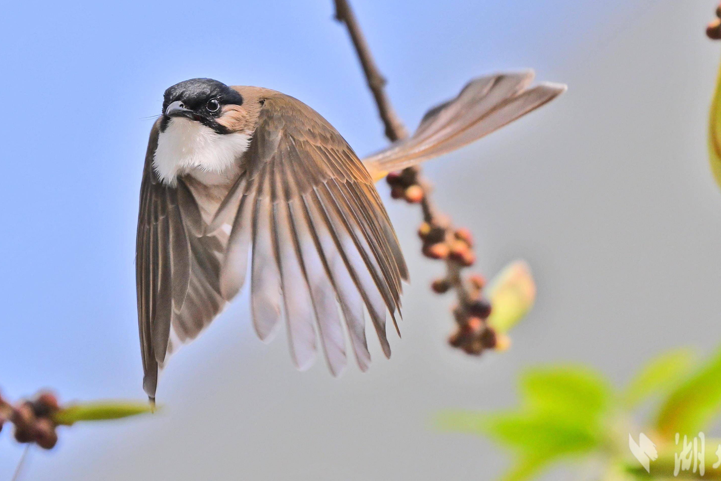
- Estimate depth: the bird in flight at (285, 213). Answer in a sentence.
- In this image, the depth of the bird in flight at (285, 213) is roughly 40.9cm.
